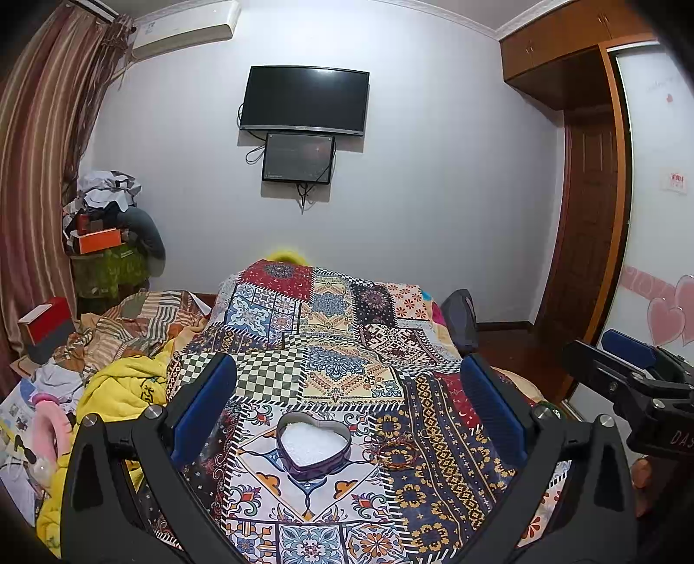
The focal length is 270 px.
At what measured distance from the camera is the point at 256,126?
129.1cm

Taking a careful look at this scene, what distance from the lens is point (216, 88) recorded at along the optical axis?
1217 mm

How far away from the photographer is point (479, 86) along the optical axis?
1.379 m

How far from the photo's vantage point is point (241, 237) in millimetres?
1545

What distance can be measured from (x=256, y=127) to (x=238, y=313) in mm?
1172

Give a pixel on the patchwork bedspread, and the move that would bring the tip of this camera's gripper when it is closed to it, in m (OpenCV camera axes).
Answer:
(342, 372), offset (-0.011, 0.132, 0.325)

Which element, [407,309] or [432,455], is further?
[407,309]

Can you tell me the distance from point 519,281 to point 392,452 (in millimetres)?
2090

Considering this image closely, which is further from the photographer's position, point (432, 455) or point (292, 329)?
point (292, 329)

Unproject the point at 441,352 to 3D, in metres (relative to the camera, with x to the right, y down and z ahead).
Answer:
(0.271, 0.213, 0.722)

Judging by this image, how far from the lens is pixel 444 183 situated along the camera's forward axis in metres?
1.580

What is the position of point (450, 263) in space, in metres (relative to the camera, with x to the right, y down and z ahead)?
(0.705, -0.108, 1.758)

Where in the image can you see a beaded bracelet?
[398,451]

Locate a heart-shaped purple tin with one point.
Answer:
(312, 447)

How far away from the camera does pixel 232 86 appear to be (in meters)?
1.233

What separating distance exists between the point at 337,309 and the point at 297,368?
411 mm

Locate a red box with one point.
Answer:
(44, 326)

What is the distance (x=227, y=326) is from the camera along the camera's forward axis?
63.0 centimetres

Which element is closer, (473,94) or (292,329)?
(292,329)

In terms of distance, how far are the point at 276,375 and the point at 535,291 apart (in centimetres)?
234.0

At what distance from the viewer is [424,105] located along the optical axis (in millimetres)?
1404

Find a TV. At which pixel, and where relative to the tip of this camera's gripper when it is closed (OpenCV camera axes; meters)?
(303,100), offset (-0.261, -1.072, 1.145)
